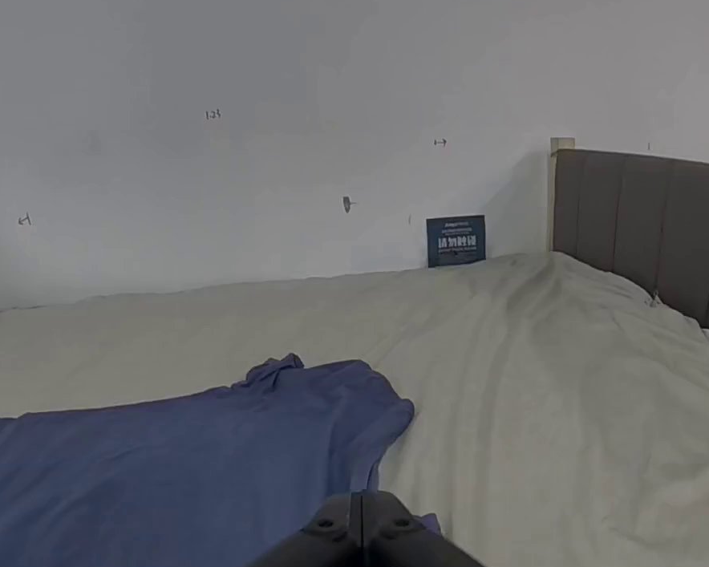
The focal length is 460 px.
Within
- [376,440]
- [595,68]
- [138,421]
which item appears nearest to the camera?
[376,440]

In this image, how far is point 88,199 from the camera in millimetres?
1162

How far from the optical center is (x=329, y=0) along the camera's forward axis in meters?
1.086

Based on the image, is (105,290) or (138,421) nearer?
(138,421)

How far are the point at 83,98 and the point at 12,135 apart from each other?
269 millimetres

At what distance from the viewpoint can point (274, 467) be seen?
0.469m

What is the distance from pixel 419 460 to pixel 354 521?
1.347 feet

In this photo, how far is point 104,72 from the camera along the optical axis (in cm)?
107.0

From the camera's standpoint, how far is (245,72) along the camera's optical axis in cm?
112.2

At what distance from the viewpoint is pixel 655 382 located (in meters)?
0.528

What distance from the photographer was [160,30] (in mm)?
1059

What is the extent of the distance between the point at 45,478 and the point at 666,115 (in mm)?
1826

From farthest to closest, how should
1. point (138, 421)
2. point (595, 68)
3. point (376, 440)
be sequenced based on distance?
1. point (595, 68)
2. point (138, 421)
3. point (376, 440)

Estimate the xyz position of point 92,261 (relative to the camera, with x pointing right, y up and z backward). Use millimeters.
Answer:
(-775, 73, -1210)

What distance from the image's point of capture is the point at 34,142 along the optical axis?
3.587 ft

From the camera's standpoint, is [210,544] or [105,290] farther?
[105,290]

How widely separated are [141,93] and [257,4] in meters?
0.396

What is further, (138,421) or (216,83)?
(216,83)

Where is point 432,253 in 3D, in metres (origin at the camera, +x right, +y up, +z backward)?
(0.228, 0.088, -1.313)

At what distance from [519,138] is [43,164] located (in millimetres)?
1397

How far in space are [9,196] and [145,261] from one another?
511 mm

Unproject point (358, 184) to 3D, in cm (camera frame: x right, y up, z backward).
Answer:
(1.0, 27.3, -123.9)

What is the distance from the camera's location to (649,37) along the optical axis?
115.5 centimetres
